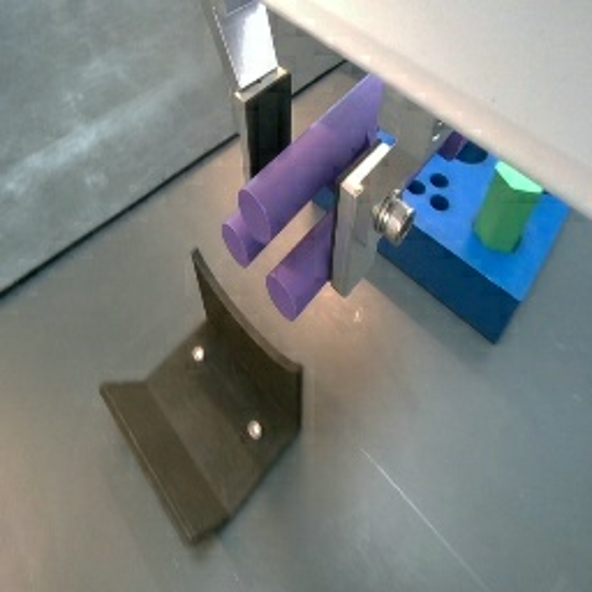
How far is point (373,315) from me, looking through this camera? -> around 352 millimeters
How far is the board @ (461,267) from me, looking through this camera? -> around 322 millimeters
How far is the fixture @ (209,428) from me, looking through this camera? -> around 292 millimeters
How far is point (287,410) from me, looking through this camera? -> around 287 millimeters
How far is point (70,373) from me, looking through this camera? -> around 326 millimeters
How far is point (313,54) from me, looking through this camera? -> around 557 millimeters
